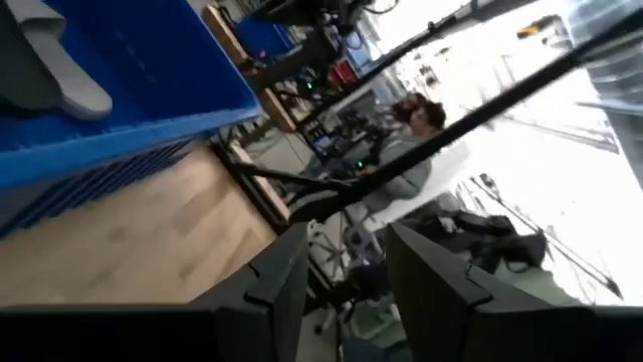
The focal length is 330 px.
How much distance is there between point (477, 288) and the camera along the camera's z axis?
0.064m

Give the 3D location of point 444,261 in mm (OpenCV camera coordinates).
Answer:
(28, 18, 76)

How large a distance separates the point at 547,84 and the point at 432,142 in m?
0.279

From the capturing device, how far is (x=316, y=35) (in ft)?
1.770

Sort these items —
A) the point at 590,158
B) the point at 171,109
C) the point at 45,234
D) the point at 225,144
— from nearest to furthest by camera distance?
1. the point at 45,234
2. the point at 171,109
3. the point at 225,144
4. the point at 590,158

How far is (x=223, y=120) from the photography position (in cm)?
46.3

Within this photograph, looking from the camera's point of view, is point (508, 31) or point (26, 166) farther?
point (508, 31)

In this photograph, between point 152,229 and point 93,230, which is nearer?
point 93,230

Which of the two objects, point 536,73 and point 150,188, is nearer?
point 150,188

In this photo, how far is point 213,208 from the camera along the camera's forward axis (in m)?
0.721

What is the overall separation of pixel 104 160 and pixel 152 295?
0.287m

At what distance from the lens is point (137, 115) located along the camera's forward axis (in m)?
0.644

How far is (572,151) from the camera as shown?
10.234 ft

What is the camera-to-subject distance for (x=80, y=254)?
39.4 centimetres

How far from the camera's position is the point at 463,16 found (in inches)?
106.21

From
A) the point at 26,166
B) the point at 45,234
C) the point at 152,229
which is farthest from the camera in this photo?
the point at 152,229

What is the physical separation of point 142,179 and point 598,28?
103.48 inches

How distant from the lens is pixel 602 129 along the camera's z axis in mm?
2663

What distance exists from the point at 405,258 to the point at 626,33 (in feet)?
2.998

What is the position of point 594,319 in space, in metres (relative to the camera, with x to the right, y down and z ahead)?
(0.030, 0.015, 0.035)

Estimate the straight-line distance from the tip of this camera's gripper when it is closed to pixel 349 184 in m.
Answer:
0.783

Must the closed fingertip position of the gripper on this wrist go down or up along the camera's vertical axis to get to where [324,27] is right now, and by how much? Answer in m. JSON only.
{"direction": "up", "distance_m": 0.277}

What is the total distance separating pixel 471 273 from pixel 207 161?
0.815 m

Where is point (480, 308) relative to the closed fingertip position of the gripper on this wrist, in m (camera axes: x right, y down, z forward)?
(0.017, 0.003, -0.053)

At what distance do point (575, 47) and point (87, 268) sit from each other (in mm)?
996

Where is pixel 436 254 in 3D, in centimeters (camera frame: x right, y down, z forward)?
(2.8, 1.8, 8.1)

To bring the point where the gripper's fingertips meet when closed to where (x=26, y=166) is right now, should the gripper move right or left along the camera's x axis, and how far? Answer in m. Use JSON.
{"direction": "left", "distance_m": 0.186}
